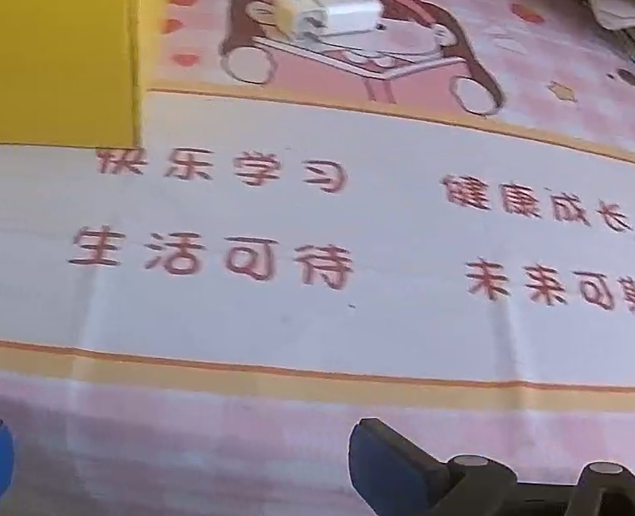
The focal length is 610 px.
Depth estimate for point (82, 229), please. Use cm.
29.3
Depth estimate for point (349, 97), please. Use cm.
40.3
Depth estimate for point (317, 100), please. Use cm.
39.6
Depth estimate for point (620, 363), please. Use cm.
30.8
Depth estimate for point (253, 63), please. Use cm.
41.0
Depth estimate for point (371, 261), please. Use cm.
31.6
